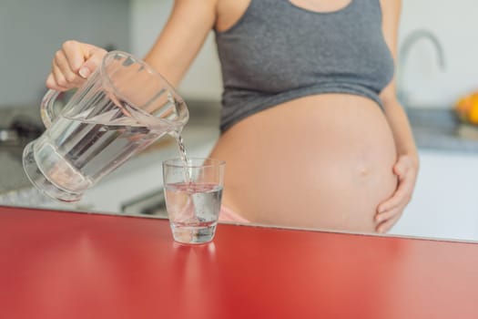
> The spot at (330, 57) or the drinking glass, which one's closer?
drinking glass
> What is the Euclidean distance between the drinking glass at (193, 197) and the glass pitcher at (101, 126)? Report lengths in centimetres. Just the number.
13.4
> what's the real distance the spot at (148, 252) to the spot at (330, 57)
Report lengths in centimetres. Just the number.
50.7
